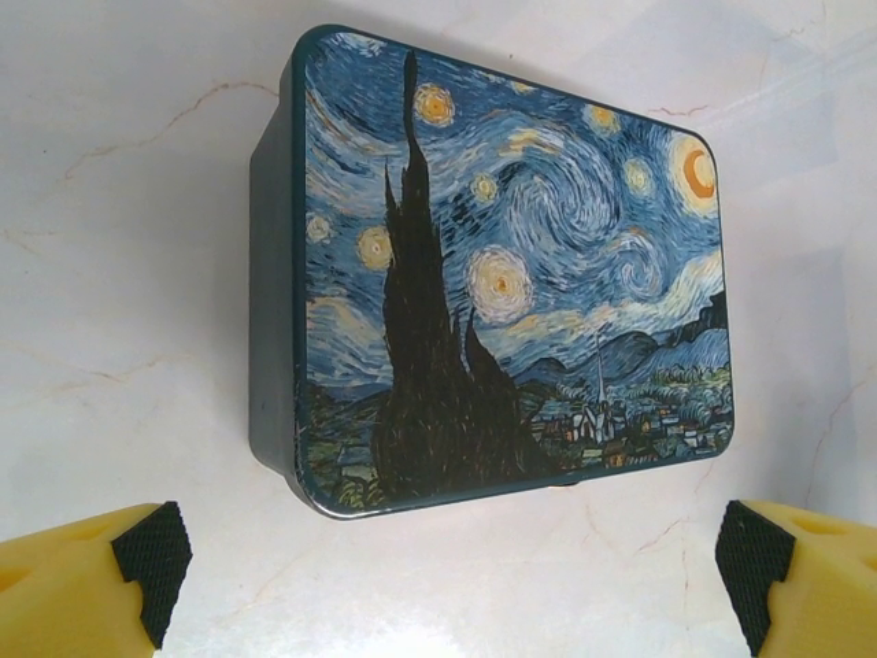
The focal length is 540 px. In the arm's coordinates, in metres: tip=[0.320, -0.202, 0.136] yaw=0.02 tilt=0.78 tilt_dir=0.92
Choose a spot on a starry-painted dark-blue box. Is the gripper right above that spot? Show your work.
Starry-painted dark-blue box: pixel (488, 311)
Spot straight below the gripper: (350, 493)
Gap right in the image ≈ 0.041 m
Gap up in the image ≈ 0.047 m
Image right, in the arm's axes = (cos(yaw), sin(yaw)) = (cos(0.02), sin(0.02)) = (1.000, 0.020)
Image up, in the arm's axes = (-sin(yaw), cos(yaw)) = (-0.020, 1.000)
Move = gap right · image right + gap up · image up = 0.041 · (1.000, 0.020) + 0.047 · (-0.020, 1.000) = (0.040, 0.048) m
New position = tip + move = (0.320, -0.202) + (0.040, 0.048) = (0.360, -0.154) m
Length of the move = √(0.040² + 0.048²) = 0.062 m
Lined up (within 0.02 m)? 0.062 ≥ 0.02, so no
